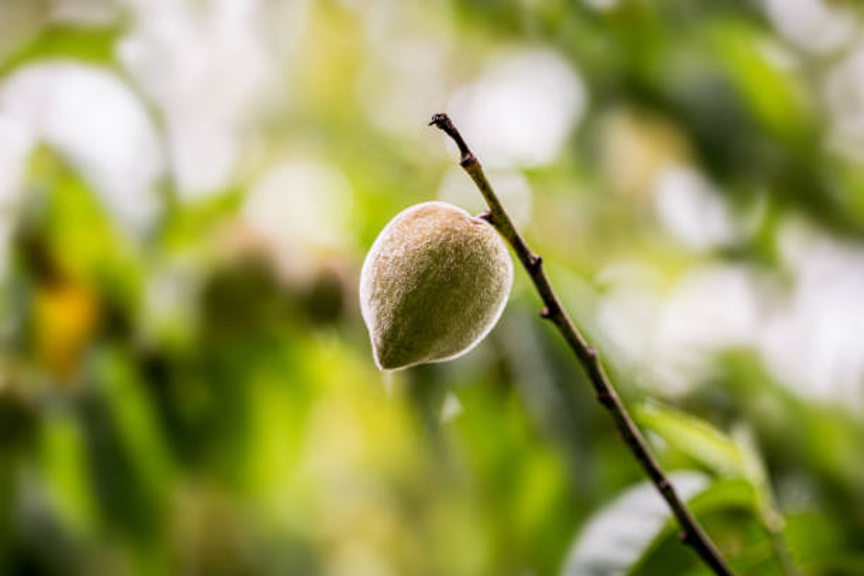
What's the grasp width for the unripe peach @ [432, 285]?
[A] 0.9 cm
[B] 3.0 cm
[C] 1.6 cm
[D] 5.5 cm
B
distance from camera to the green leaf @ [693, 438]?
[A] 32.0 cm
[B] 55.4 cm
A
